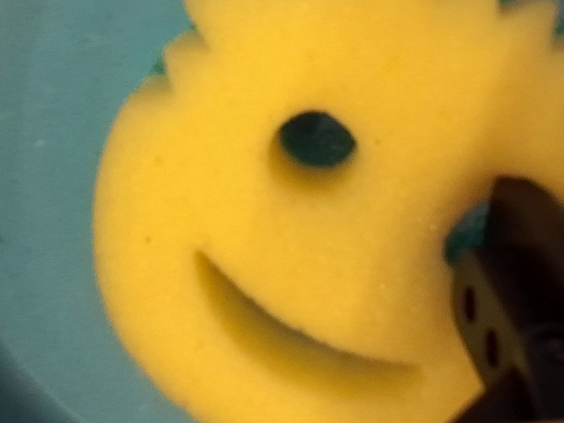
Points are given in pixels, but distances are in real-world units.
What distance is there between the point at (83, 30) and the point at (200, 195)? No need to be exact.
~2 inches
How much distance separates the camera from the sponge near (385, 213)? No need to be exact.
~6 inches
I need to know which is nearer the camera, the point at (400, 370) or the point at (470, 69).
The point at (470, 69)
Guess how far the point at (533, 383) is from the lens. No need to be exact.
~4 inches
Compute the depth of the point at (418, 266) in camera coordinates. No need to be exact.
~6 inches
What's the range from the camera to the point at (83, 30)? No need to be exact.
~7 inches
